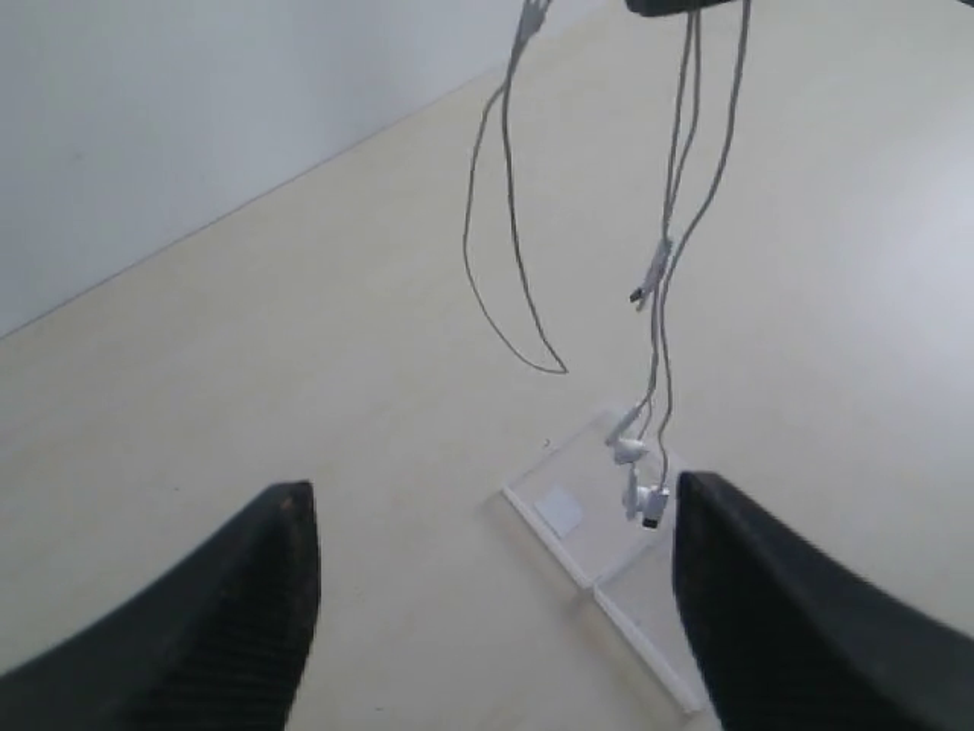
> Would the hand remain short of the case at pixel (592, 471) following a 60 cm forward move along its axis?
no
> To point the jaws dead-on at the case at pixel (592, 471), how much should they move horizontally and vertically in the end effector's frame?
7.8 cm right / 21.5 cm down
